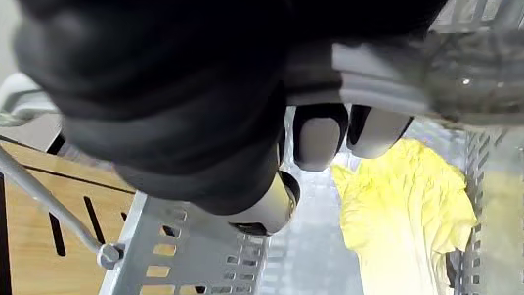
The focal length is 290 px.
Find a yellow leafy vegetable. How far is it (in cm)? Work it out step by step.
Position in the image: (420, 207)
Edges: (360, 263), (469, 233)
Size in pixels = √((469 − 360)² + (263 − 233)²) = 113 px
True size ≈ 8.5 cm
Depth = focal length × true size / size in pixels = 290 × 8.5 / 113 = 21.8 cm
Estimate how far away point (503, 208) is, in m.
0.168
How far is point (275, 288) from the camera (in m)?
0.334
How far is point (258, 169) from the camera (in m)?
0.076
